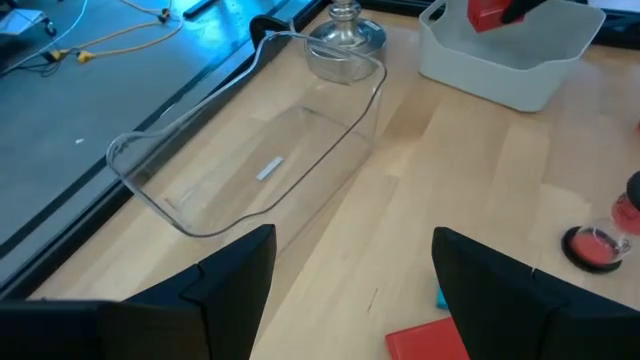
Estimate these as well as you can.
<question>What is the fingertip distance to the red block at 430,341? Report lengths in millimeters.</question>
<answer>198 mm</answer>
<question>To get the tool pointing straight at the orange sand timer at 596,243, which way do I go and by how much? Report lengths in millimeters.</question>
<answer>right by 234 mm, then down by 93 mm</answer>
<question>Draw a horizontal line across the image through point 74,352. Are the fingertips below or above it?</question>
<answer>above</answer>
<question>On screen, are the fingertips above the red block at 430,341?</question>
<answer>yes</answer>
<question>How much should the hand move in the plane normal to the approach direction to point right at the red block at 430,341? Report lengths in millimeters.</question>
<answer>right by 75 mm, then down by 151 mm</answer>
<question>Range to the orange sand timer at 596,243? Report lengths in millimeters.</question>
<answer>287 mm</answer>
